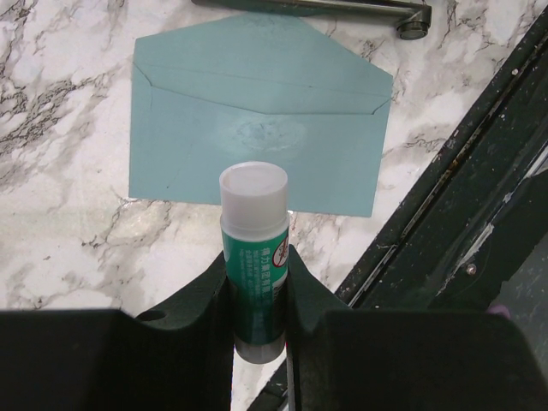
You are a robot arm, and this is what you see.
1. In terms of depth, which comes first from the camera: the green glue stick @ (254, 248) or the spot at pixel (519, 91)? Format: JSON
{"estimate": "green glue stick @ (254, 248)"}
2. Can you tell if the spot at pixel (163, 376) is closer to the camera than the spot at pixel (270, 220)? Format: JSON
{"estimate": true}
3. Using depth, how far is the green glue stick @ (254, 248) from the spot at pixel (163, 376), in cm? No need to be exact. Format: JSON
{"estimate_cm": 4}
